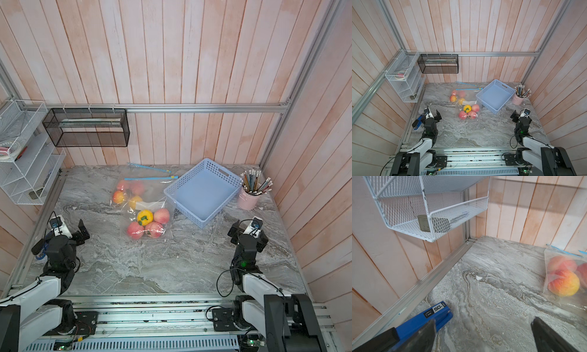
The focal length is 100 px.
In the direction the gripper is pointing, how far off is the bag seen at (585, 288)?
a. 12.5 cm
b. 7.2 cm
Answer:
a. 12.5 cm
hmm, the bag seen at (585, 288)... left of my hand or right?
a. right
b. left
Answer:
a. right
